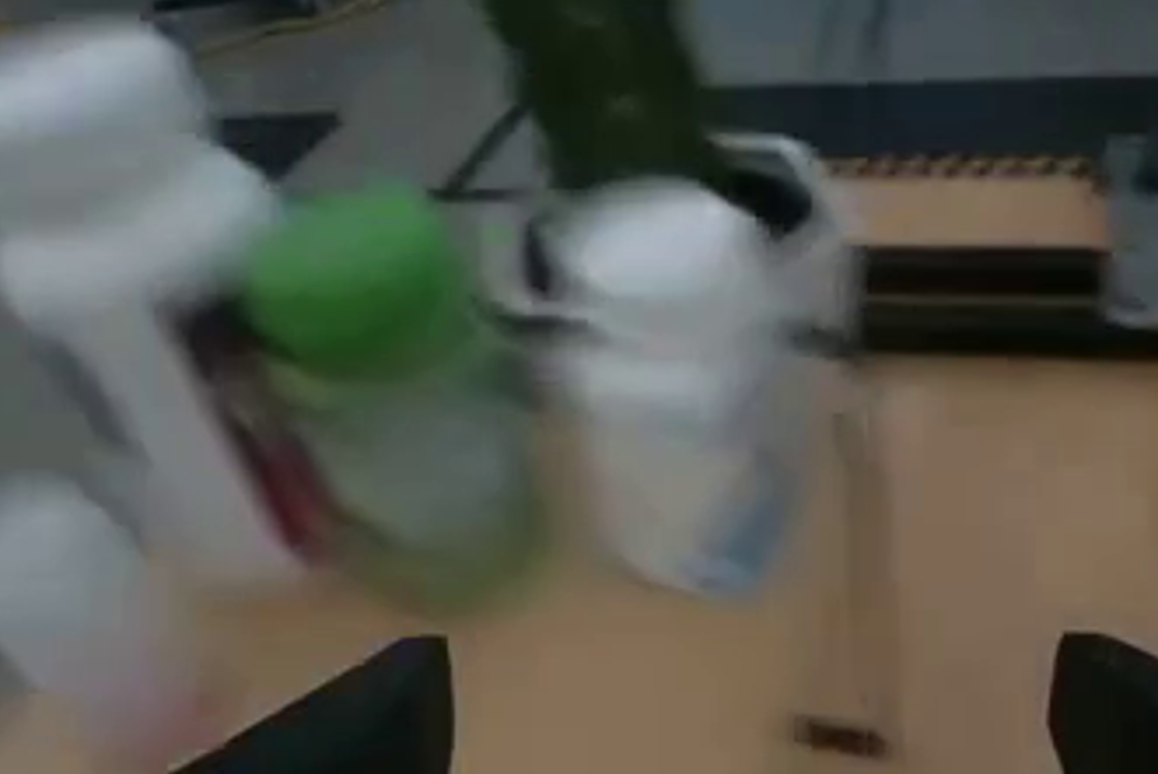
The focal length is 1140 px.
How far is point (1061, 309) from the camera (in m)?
0.521
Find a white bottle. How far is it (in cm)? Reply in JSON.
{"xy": [127, 208], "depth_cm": 22.3}
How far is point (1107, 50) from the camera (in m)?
2.470
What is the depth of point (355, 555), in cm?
28.2
